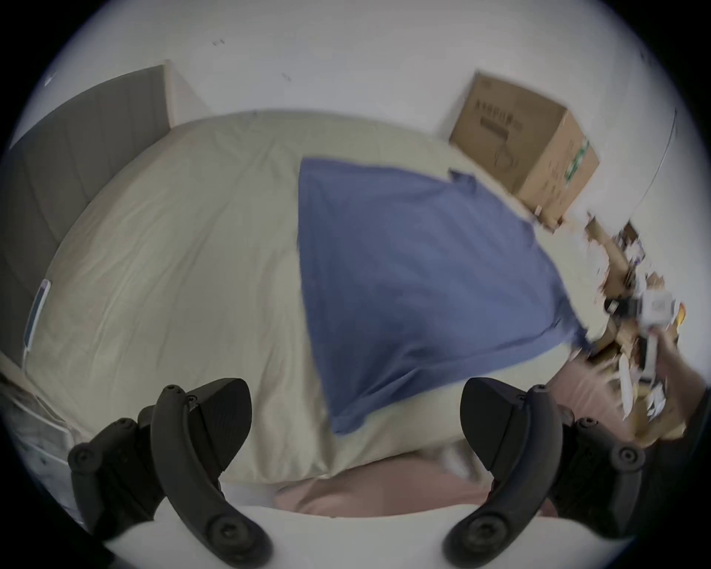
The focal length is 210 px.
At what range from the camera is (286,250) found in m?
0.263

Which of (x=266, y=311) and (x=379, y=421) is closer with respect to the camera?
(x=379, y=421)

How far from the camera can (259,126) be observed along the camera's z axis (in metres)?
0.539

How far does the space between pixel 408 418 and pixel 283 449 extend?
12.2cm

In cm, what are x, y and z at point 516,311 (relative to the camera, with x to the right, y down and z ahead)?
(28.2, 4.5, 29.8)

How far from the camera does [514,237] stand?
0.444 metres

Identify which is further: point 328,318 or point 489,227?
point 489,227

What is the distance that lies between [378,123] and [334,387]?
1071 mm

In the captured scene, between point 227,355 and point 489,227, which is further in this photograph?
point 489,227

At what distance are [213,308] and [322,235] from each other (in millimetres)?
172

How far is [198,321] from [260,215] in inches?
7.11

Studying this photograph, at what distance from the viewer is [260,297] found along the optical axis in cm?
22.1

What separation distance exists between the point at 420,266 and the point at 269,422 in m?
0.269

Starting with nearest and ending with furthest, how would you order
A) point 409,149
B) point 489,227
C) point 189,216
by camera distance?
point 189,216 → point 489,227 → point 409,149

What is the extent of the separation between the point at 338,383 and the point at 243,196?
32.5 cm

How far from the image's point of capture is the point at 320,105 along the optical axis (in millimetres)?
754

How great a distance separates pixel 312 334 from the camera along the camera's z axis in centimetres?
21.3

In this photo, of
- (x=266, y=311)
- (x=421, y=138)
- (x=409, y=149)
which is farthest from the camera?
(x=421, y=138)

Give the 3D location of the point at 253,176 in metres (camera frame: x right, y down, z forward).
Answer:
(-0.199, -0.213, 0.346)

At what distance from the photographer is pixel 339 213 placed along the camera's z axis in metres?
0.322

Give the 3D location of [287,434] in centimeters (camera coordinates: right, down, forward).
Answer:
(-6.1, 13.3, 15.1)

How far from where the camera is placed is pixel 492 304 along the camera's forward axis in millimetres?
292

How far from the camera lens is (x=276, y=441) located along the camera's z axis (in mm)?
145
